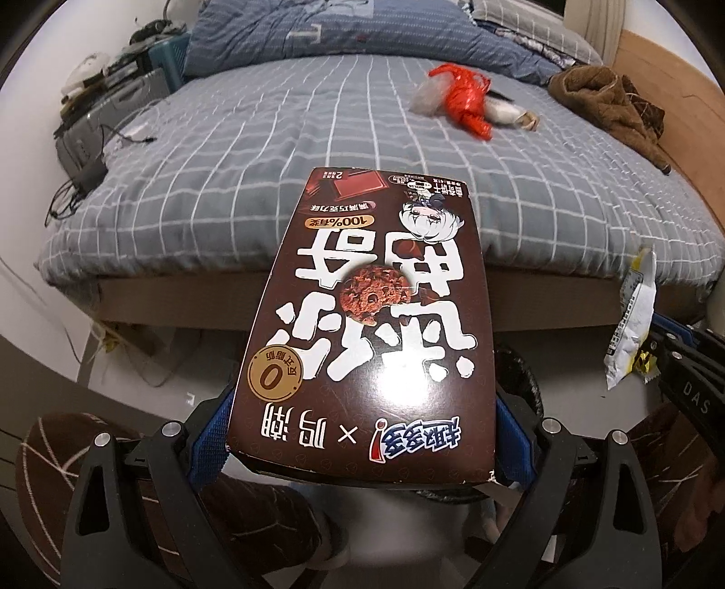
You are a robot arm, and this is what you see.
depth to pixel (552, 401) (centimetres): 58.1
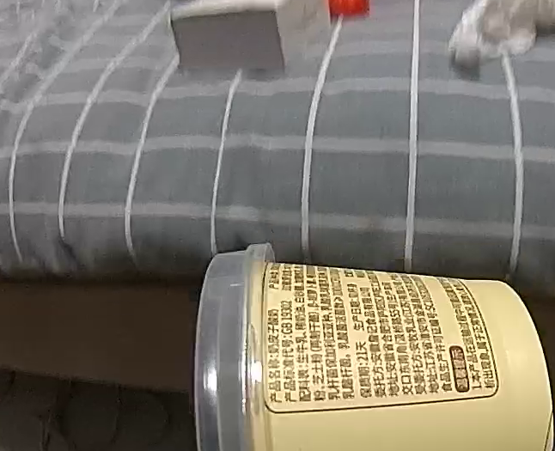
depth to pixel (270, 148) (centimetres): 26.1
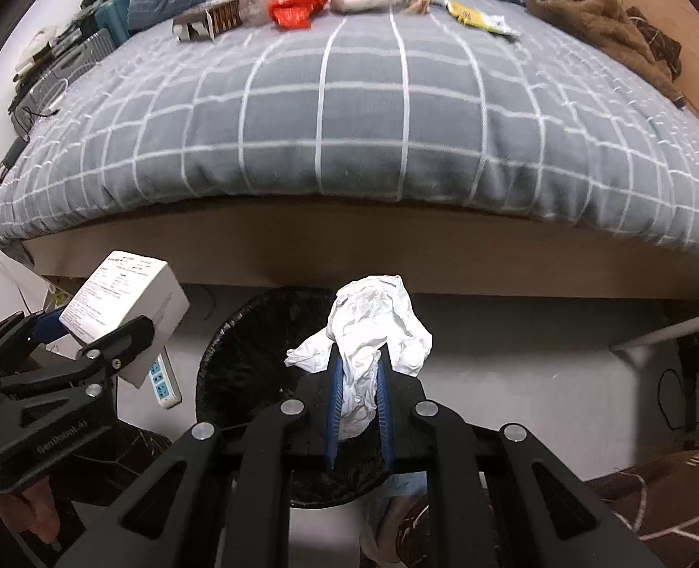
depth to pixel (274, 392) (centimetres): 48.3
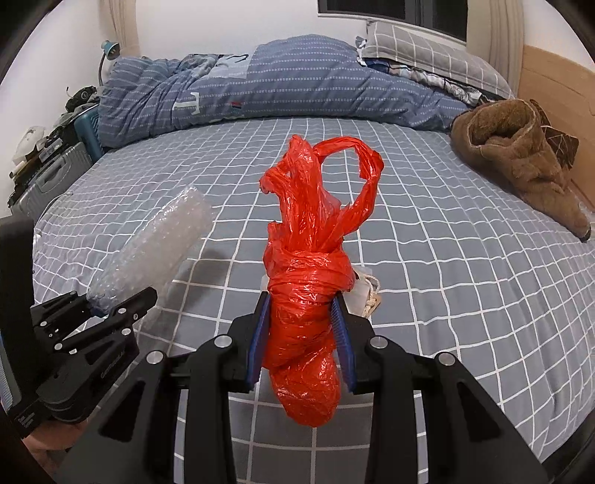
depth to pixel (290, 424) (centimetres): 13.8
